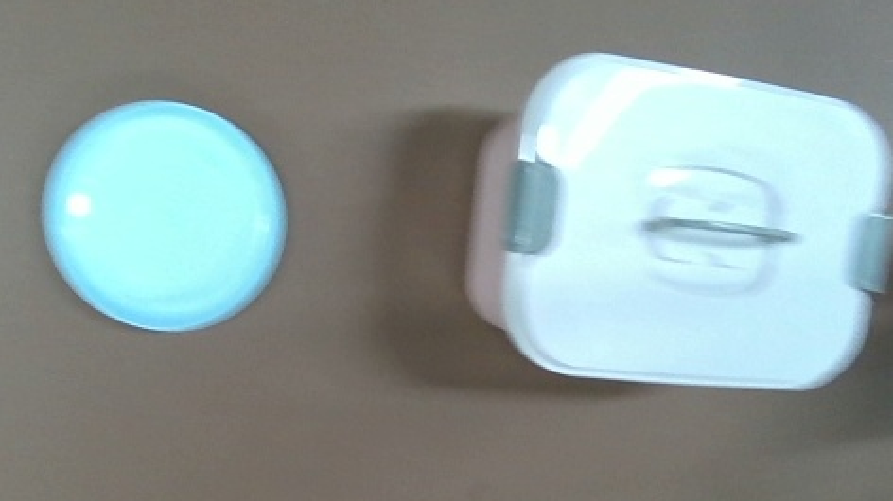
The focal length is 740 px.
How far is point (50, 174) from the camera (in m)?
0.591
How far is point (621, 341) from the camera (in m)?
0.558
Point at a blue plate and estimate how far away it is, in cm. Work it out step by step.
Position in the image: (165, 201)
Edge pixels: (42, 216), (284, 216)
Span in the image = 284 - 42 = 242 px
Actual span ≈ 19.4 cm
Depth = focal length × actual span / span in the image = 740 × 19.4 / 242 = 59.3 cm
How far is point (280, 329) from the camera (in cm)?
65.2
